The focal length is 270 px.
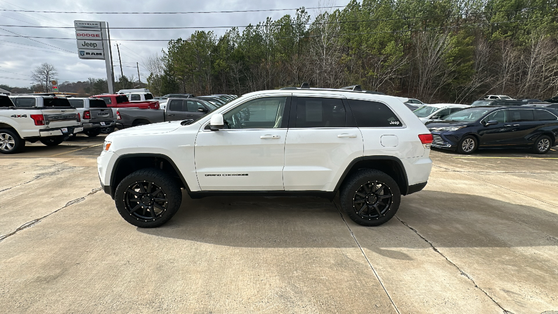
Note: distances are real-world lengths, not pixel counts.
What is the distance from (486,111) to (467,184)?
533 cm

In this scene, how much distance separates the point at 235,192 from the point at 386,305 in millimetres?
2130

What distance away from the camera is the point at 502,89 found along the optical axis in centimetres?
3475

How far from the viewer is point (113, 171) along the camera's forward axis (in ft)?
11.4

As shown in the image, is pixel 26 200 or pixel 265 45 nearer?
pixel 26 200

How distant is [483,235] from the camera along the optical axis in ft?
11.5

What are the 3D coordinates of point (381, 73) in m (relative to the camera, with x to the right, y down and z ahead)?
(12.32, -9.98, 32.59)

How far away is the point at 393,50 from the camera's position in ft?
107

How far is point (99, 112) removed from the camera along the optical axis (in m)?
11.7

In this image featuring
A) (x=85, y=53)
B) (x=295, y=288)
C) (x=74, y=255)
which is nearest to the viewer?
(x=295, y=288)

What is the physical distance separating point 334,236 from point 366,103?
1.79 m

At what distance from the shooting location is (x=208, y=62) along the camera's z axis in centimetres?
4300

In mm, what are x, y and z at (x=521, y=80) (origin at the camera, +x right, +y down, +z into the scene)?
(30569, -9678, 34188)

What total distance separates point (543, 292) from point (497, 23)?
49.0 metres

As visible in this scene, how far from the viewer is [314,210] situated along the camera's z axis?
13.9ft

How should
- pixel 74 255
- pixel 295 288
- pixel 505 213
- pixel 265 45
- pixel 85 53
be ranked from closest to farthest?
1. pixel 295 288
2. pixel 74 255
3. pixel 505 213
4. pixel 85 53
5. pixel 265 45

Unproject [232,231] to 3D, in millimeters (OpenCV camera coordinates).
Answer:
(-602, 965, 3539)

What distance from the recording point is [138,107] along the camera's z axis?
1518cm

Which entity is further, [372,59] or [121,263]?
[372,59]

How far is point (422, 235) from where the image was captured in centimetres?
350

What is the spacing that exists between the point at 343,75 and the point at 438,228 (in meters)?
25.7

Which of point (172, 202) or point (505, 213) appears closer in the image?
point (172, 202)

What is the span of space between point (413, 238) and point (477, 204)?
2.10m
